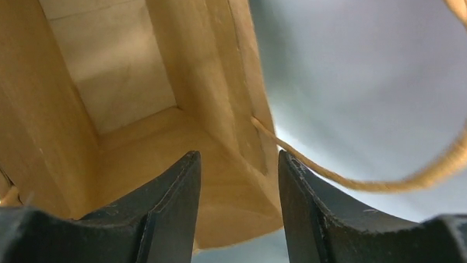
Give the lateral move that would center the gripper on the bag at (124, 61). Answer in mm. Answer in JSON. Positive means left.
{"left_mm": 142}
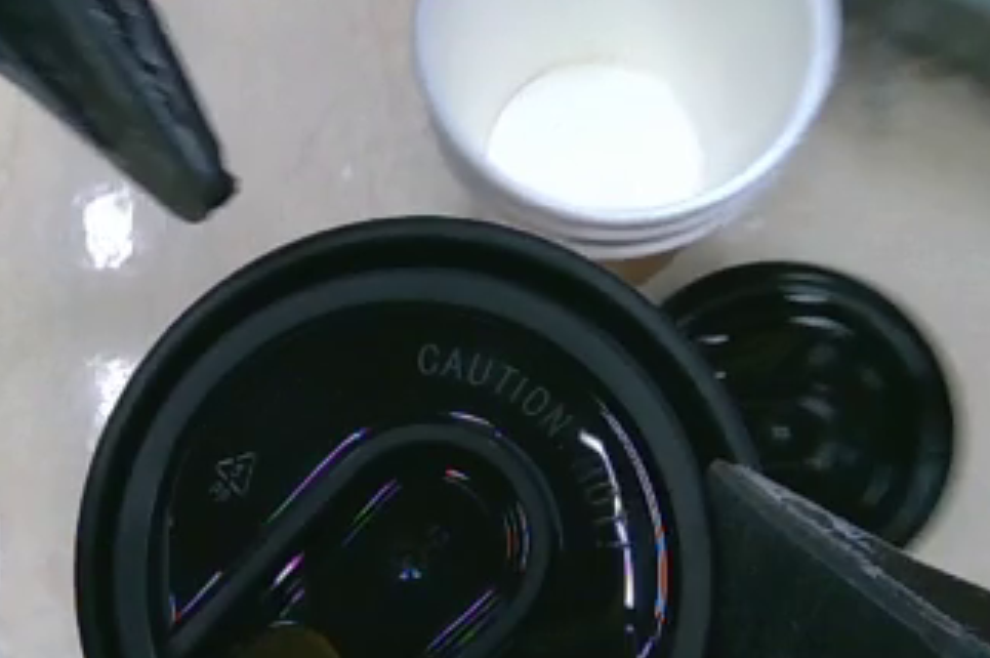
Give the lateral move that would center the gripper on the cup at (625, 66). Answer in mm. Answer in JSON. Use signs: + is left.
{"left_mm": -60}
